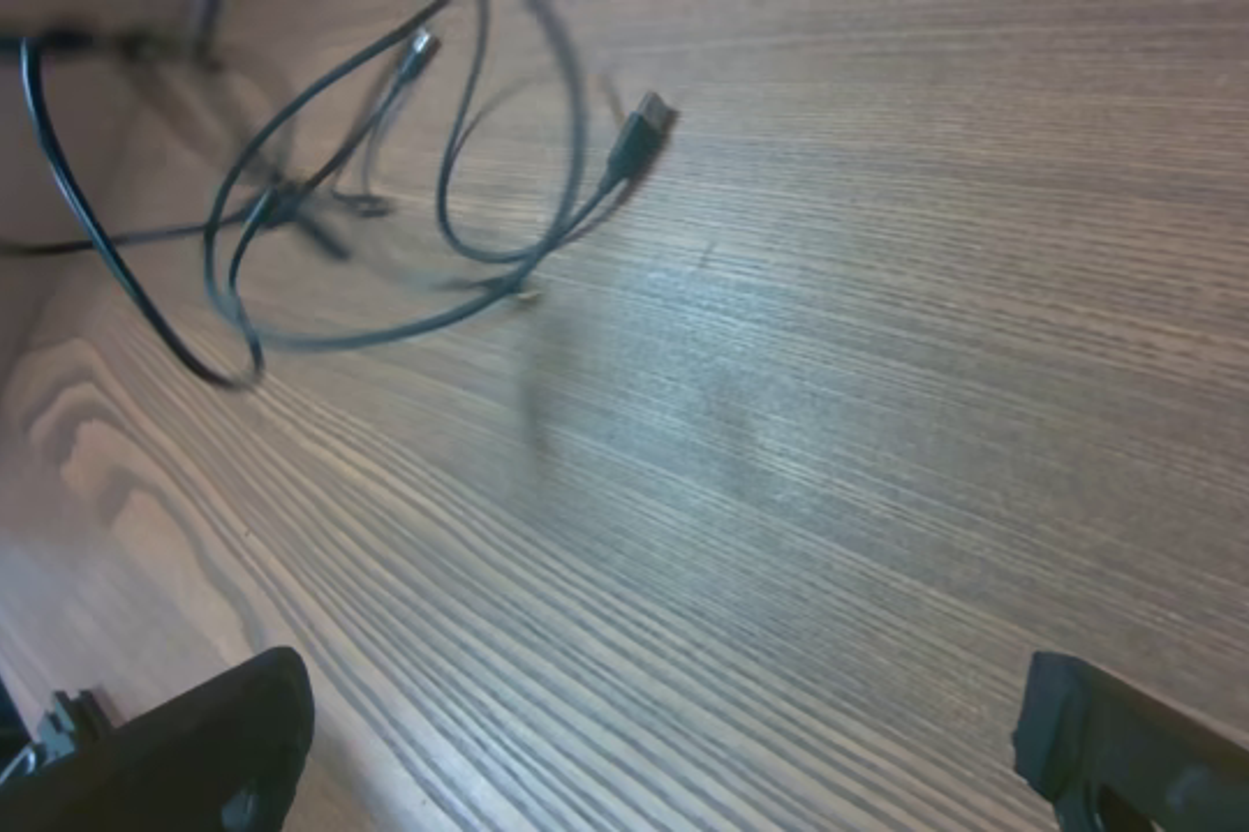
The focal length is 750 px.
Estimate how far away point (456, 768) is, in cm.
30.3
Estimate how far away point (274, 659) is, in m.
0.087
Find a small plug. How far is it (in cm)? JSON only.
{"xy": [641, 137], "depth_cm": 33.9}
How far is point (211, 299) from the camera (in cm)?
52.9
